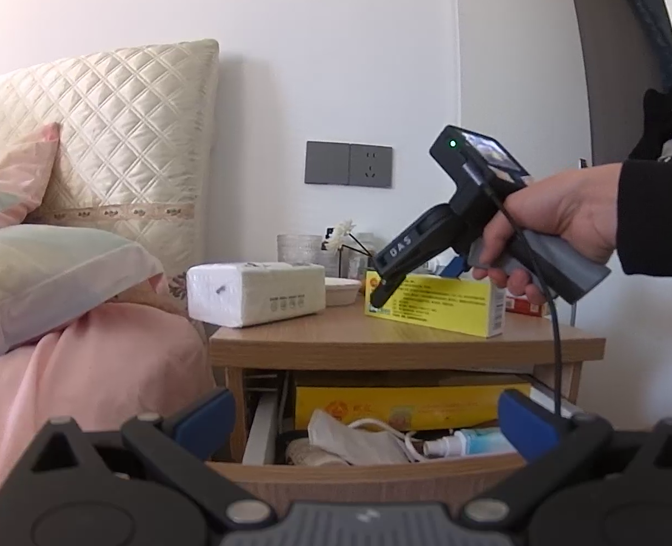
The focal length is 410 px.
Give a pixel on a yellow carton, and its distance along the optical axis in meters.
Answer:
[408, 399], 0.396 meters

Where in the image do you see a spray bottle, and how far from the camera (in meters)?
[468,443], 0.367 meters

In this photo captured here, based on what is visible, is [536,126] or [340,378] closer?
[340,378]

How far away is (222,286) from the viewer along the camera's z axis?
384mm

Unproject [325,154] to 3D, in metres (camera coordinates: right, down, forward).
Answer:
(-0.022, -0.233, 0.779)

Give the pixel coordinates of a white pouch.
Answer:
[353,443]

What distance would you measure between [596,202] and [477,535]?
262 millimetres

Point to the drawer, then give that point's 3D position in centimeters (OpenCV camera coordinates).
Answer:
(375,476), at (1.8, 9.9, 17.9)

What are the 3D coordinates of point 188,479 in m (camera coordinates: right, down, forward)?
(-0.029, 0.039, 0.067)

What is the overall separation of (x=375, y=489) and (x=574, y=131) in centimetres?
93.3

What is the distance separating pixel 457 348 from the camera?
34.9cm

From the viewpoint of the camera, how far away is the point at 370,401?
390 millimetres

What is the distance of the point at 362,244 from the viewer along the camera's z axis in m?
0.722

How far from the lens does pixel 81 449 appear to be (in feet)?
0.226

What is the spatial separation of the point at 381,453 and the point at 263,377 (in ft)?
0.459

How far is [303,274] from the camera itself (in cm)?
44.6

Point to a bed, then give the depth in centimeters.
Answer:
[46, 371], 25.7 centimeters

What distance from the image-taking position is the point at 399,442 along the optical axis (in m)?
0.374

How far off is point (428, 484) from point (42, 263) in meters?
0.395

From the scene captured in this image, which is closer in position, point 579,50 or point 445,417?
point 445,417

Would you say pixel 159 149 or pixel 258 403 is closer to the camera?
pixel 258 403

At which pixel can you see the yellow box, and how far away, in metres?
(440, 306), 0.407 metres

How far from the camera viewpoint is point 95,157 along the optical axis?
0.600 meters
